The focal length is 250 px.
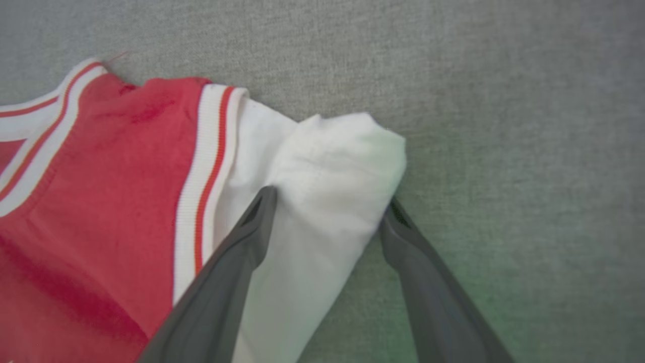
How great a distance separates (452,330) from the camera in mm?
58

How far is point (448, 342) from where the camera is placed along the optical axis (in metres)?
0.057
